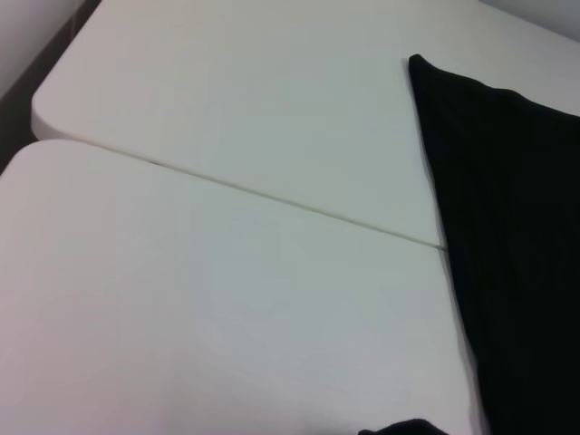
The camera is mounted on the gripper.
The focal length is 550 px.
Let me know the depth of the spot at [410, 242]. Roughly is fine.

~37 cm

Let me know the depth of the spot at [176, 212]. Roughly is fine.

~31 cm

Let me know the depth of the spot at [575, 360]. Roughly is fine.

~34 cm

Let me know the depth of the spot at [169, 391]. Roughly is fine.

~24 cm

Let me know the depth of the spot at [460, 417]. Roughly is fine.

~29 cm

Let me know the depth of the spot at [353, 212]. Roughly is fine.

~37 cm

